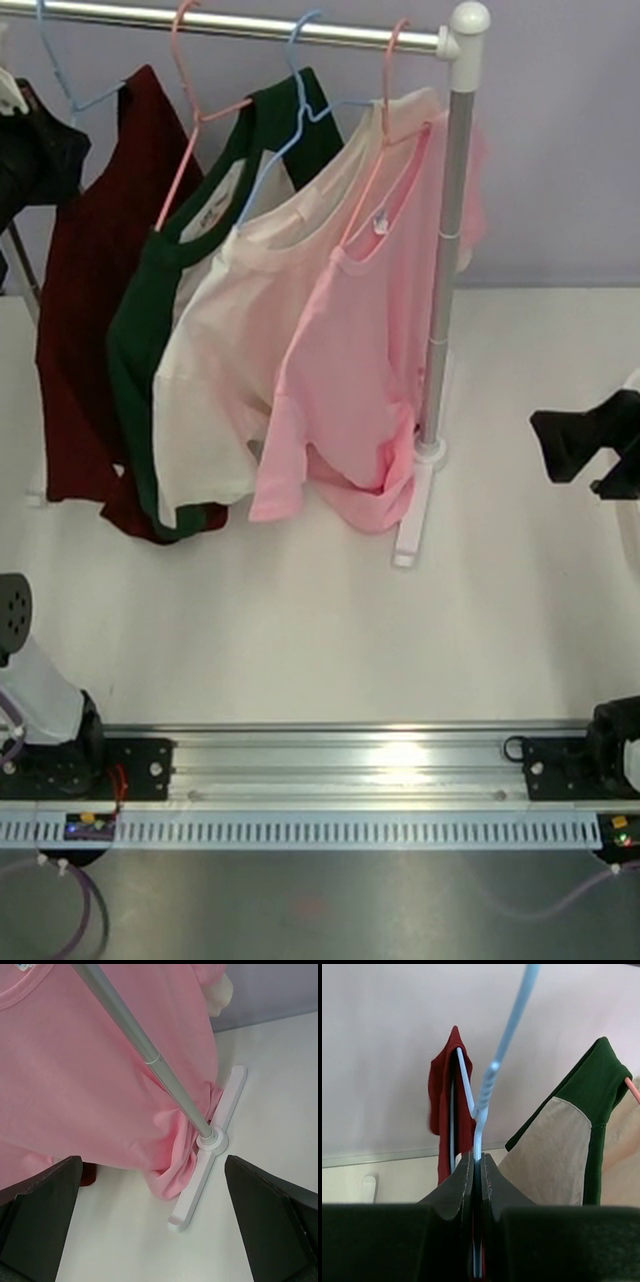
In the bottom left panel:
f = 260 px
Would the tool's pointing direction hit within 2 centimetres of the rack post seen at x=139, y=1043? nope
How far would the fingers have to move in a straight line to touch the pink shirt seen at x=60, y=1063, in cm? The gap between the jaw tips and the pink shirt seen at x=60, y=1063 is about 22.6 centimetres.
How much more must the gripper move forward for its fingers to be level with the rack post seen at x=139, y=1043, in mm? The approach depth from the fingertips to the rack post seen at x=139, y=1043 is about 194 millimetres.
